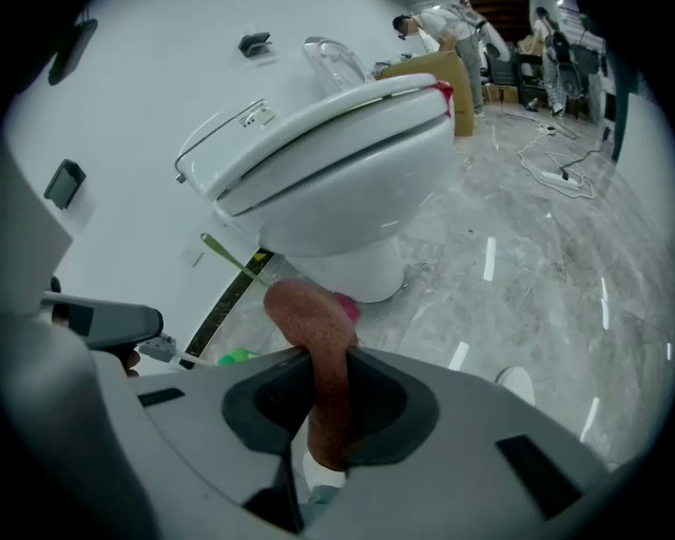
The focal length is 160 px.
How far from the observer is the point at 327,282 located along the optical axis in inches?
20.01

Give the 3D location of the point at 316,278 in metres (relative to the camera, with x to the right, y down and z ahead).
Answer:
(-0.071, 0.035, 0.560)

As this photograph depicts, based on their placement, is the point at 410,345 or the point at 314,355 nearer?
the point at 314,355

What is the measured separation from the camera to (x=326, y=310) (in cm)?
10.7

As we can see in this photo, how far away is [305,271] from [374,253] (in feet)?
1.171

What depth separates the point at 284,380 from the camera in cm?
6.5

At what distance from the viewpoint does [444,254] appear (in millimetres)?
437

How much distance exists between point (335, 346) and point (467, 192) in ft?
2.578

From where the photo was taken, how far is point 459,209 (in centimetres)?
49.6

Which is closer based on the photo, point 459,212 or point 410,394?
point 410,394

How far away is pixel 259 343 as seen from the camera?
0.565m

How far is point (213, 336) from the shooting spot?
2.414 feet

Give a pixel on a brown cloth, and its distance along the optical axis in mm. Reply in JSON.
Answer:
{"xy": [313, 315], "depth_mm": 103}

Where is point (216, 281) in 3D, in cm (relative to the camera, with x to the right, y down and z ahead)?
(-62.3, 6.2, 71.1)

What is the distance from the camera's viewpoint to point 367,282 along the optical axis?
39.5cm

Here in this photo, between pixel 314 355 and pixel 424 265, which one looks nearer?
pixel 314 355

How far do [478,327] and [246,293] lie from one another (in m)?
0.988

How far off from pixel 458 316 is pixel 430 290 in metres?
0.102
